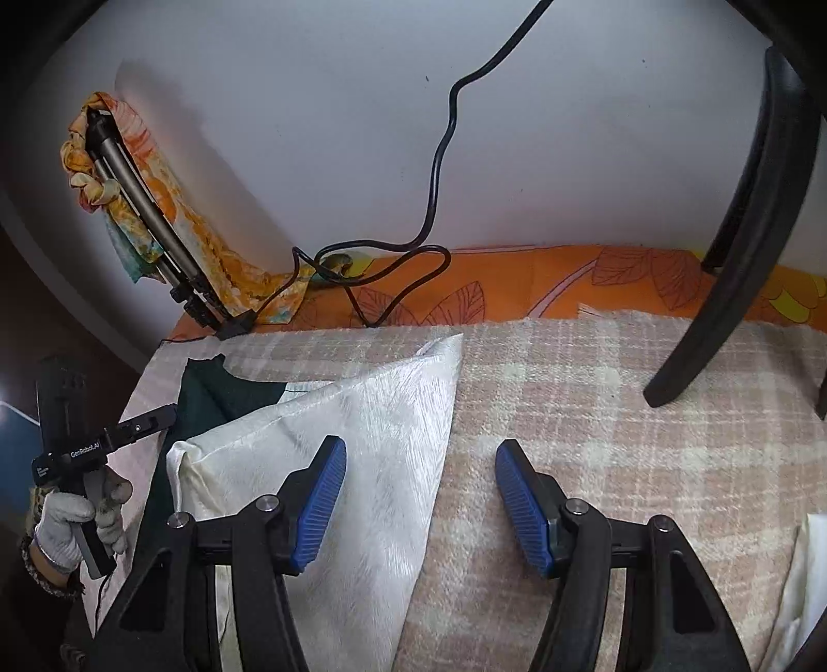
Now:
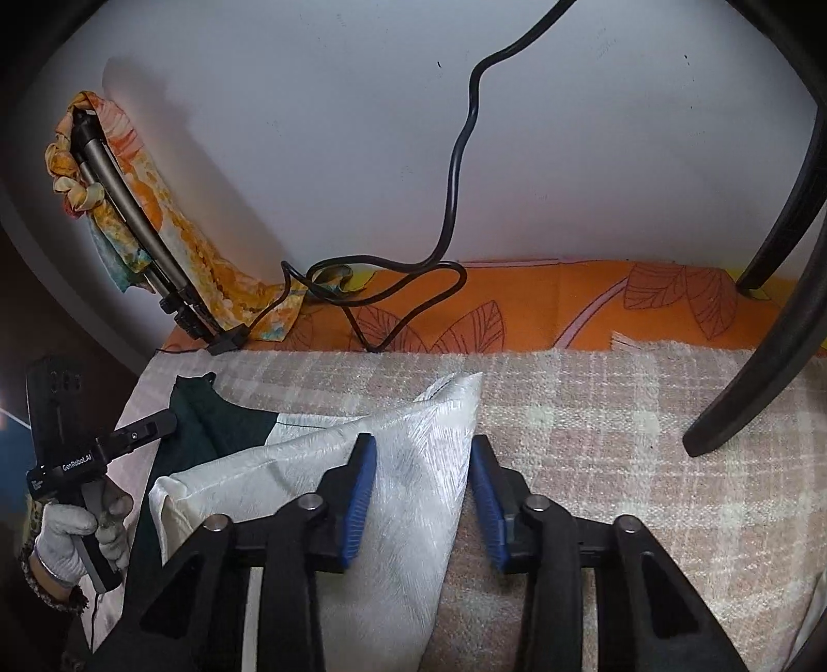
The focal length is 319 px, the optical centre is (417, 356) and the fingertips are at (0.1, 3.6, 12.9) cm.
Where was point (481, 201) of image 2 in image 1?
[465, 197]
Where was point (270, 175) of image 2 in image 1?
[277, 174]
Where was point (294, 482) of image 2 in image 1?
[299, 433]
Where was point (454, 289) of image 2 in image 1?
[440, 269]
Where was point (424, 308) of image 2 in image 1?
[414, 287]
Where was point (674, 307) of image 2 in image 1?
[639, 283]
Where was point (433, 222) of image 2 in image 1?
[422, 215]
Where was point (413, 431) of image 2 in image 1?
[404, 380]
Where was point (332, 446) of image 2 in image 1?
[328, 397]
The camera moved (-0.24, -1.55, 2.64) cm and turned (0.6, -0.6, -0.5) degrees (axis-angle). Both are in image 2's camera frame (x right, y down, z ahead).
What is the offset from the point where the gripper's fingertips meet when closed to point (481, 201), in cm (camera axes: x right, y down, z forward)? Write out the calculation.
In image 1: (465, 197)
Lens distortion: too large to triangulate
Depth ≈ 18.6 cm
Right of the camera ≈ 4.2 cm
Down from the camera ≈ -10.0 cm
From the fingertips = (right, down, depth) - fingertips = (4.2, -10.0, 18.6) - (0.1, 3.6, 12.9) = (4.1, -13.6, 5.7) cm
Between the fingers? no
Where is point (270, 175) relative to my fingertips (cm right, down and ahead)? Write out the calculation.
In image 1: (277, 174)
Lens distortion: too large to triangulate
Depth ≈ 19.2 cm
Right of the camera ≈ -11.0 cm
Down from the camera ≈ -13.6 cm
From the fingertips = (right, down, depth) - fingertips = (-11.0, -13.6, 19.2) - (0.1, 3.6, 12.9) = (-11.1, -17.2, 6.3) cm
Between the fingers? no
